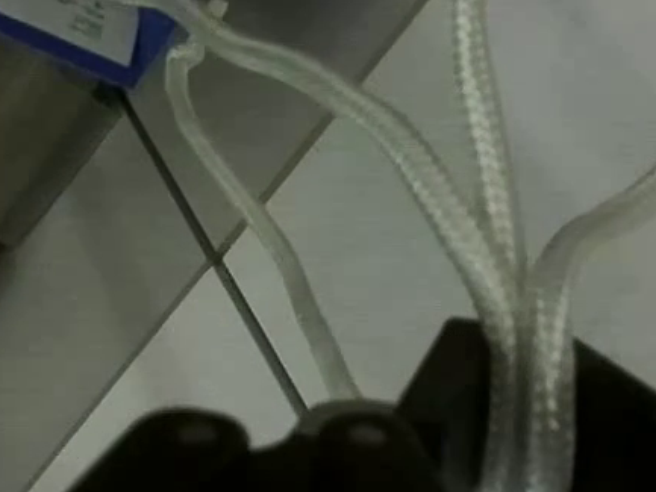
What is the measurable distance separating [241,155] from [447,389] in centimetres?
54.7

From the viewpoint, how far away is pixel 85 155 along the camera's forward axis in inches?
32.81

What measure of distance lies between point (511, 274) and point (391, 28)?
47.8 cm

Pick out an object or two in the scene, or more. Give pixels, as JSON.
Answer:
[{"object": "looped white rope", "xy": [546, 341]}]

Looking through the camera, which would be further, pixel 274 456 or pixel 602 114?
pixel 602 114

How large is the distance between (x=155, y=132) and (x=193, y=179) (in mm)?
80

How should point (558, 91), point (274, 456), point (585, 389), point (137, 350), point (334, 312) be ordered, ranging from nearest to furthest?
point (274, 456), point (585, 389), point (558, 91), point (334, 312), point (137, 350)

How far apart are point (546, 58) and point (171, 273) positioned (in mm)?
271

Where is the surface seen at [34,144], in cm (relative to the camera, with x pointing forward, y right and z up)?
(82.6, -22.0, 7.6)

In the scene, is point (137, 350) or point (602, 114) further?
point (137, 350)

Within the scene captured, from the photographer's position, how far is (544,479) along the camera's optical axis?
0.492ft

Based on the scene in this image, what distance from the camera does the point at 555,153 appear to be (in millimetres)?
491

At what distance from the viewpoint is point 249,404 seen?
0.560 metres

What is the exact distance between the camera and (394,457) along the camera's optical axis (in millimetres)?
120

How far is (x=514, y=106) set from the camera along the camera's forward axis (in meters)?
0.524

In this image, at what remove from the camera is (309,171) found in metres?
0.621

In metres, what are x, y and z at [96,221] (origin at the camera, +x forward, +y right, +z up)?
(0.777, -0.163, 0.017)

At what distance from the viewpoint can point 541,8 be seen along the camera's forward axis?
21.21 inches
